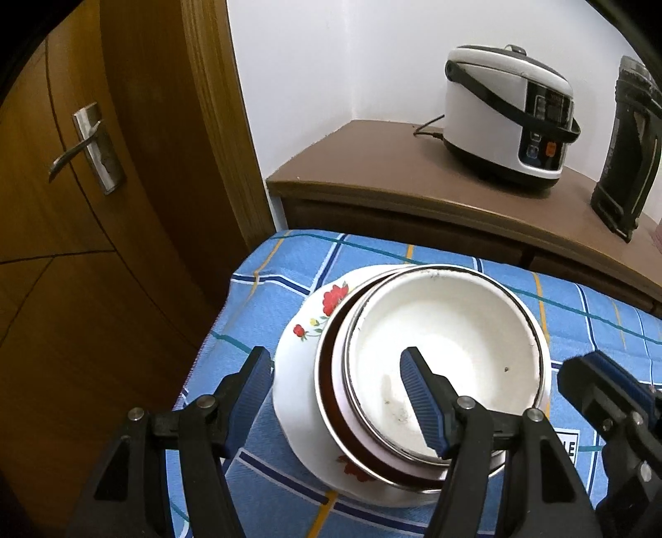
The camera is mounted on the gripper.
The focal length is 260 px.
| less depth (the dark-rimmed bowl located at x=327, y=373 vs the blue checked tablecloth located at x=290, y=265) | The dark-rimmed bowl. |
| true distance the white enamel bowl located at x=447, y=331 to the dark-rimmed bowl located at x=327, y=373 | 7.9 centimetres. |
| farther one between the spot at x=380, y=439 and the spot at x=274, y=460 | The spot at x=274, y=460. |
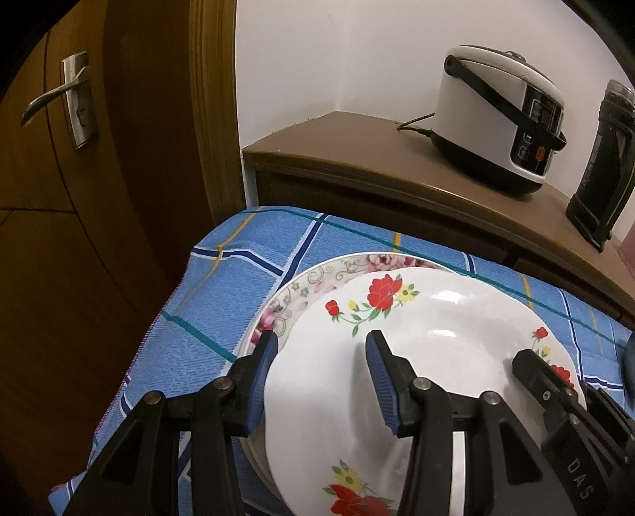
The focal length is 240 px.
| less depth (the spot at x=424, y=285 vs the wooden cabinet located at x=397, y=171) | The spot at x=424, y=285. |
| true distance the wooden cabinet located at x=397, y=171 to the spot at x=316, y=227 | 11.7 centimetres. |
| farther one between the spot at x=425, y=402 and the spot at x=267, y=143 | The spot at x=267, y=143. |
